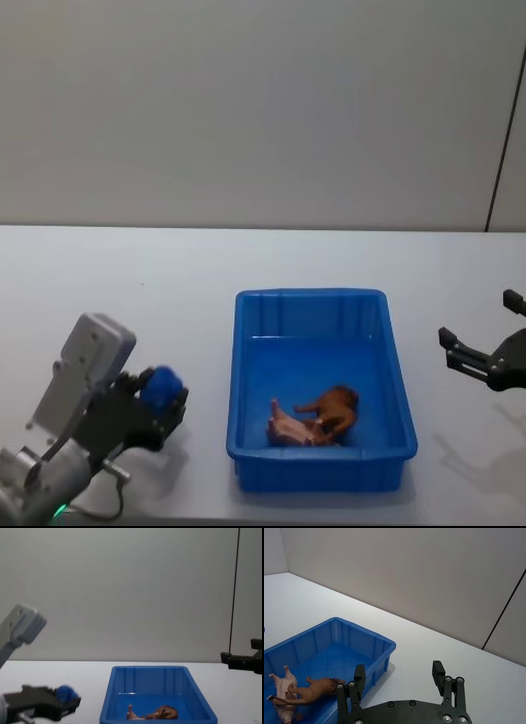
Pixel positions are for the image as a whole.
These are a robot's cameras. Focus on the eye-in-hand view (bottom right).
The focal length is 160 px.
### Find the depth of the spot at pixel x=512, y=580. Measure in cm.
39.9 centimetres.

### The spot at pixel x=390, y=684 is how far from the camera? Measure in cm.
34.1 centimetres.

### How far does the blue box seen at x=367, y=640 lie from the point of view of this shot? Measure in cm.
37.9 centimetres.

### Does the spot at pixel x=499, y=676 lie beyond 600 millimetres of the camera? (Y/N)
N.

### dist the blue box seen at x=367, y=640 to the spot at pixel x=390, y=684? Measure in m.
0.114 metres.

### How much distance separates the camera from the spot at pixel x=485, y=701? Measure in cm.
33.8 centimetres.

